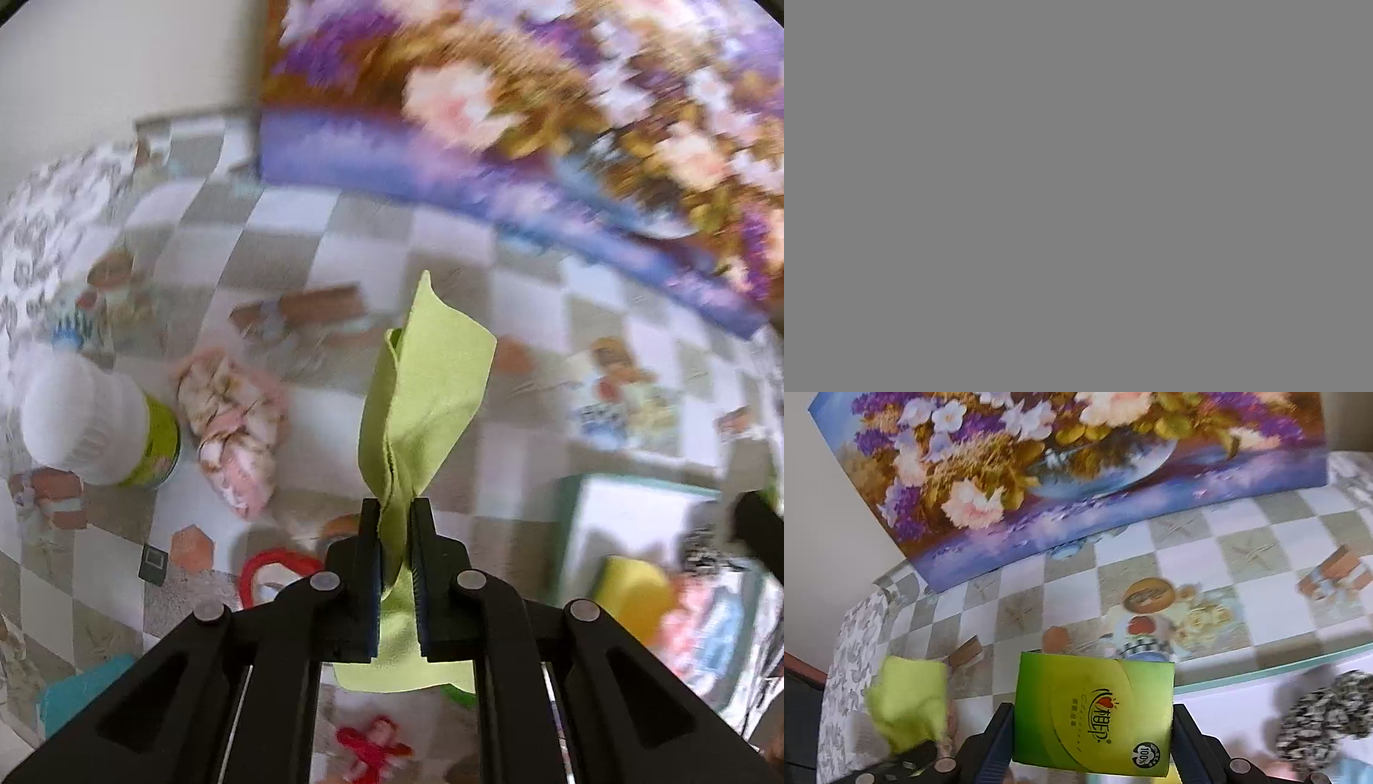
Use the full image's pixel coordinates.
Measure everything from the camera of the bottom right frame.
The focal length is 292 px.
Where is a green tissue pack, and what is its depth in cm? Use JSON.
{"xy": [1093, 713], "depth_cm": 10.5}
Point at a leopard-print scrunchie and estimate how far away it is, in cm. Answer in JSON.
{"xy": [1330, 719], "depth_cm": 14.7}
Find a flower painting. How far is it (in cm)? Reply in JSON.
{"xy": [1073, 425], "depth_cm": 23.7}
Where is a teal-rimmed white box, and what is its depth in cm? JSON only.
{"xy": [1226, 680], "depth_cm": 19.7}
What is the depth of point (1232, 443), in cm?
23.1
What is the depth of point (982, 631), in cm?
34.2
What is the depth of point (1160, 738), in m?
0.10
